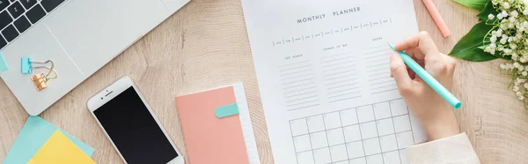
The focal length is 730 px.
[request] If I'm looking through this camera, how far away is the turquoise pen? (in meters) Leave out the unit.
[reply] 0.913
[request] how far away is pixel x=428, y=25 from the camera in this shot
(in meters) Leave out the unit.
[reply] 0.979
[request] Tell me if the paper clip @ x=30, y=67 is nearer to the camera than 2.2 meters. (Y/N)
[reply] Y
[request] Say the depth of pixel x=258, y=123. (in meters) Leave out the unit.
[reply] 0.997
